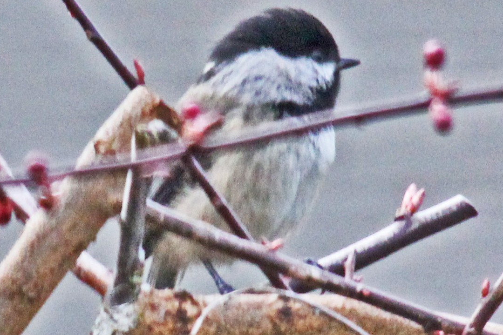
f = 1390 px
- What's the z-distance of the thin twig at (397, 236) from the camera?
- 0.318 m
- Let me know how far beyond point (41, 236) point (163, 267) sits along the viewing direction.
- 0.150 m
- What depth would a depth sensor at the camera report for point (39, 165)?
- 0.238 m
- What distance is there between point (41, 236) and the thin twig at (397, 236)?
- 0.087 m
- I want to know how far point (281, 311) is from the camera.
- 0.287 m
